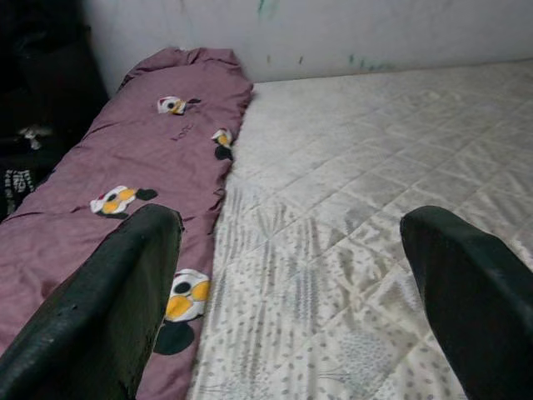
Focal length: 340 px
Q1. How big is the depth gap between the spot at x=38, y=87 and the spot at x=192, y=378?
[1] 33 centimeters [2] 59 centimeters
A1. [2]

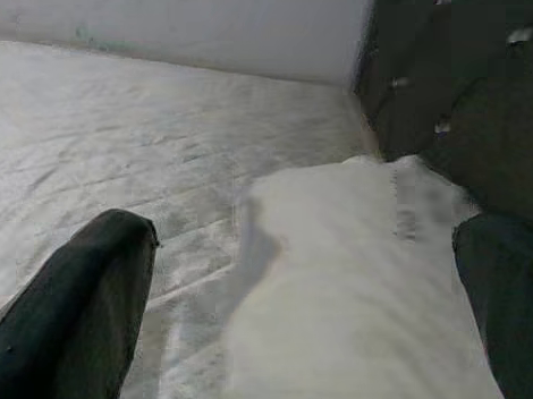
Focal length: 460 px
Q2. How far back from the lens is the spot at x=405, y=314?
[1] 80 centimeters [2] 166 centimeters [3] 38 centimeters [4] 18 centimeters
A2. [3]

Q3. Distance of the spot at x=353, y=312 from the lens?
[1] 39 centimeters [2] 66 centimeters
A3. [1]

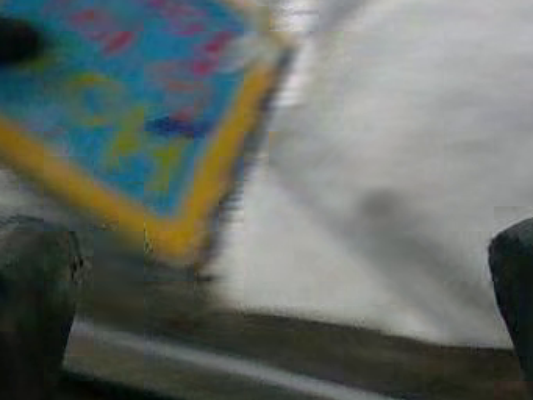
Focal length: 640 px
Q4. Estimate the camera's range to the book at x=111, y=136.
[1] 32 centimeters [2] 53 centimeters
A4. [1]

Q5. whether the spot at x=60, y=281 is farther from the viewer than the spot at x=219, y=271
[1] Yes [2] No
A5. [2]

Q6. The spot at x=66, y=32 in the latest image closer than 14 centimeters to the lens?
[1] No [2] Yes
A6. [1]

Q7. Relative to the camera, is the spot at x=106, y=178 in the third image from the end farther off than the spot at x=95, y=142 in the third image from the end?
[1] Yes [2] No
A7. [2]

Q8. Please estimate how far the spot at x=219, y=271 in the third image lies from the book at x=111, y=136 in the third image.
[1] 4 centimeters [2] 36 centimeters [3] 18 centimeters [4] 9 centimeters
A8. [4]

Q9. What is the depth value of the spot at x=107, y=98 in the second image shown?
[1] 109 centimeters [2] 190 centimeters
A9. [1]

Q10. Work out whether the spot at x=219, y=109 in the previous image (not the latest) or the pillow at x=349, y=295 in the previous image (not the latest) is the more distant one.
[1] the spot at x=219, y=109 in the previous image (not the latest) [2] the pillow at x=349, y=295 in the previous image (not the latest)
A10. [1]

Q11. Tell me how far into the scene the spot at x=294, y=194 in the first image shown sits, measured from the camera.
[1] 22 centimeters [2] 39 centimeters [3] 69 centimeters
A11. [3]

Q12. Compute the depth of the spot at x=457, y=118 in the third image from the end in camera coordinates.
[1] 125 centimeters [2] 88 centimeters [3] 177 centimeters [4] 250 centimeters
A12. [2]

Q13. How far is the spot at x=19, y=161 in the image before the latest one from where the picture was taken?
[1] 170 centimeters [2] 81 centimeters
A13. [2]

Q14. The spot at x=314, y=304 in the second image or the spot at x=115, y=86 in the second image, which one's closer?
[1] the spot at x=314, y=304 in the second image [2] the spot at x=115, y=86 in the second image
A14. [1]

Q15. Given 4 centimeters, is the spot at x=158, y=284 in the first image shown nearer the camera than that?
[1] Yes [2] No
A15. [2]

